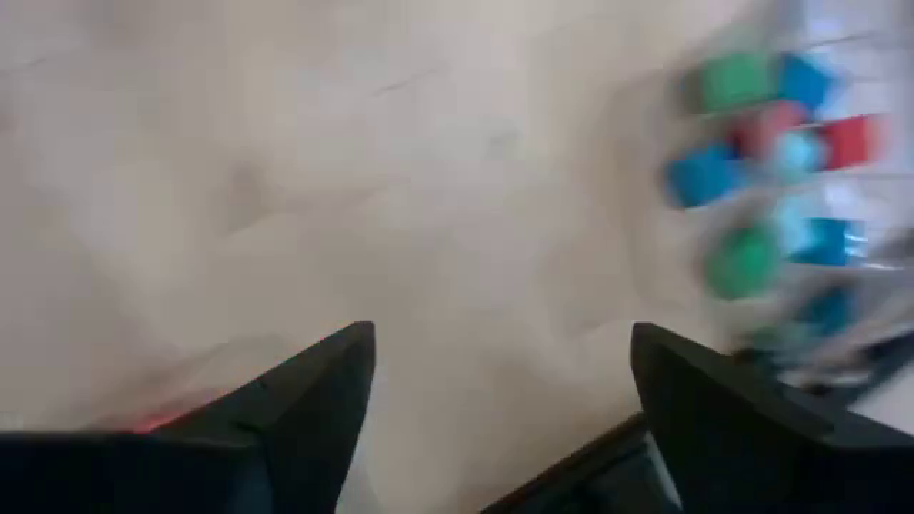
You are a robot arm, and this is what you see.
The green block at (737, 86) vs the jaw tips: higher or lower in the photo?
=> The green block at (737, 86) is higher in the photo.
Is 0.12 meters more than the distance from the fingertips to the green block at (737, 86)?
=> no
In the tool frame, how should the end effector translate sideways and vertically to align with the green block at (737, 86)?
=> Move the gripper 5.7 inches to the right and 2.2 inches up.
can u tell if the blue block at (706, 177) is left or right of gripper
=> Right, that's it.
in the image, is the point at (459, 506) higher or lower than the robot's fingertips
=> In the image, the point at (459, 506) appears lower than the robot's fingertips.
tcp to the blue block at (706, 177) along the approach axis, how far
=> Roughly 6.8 inches.
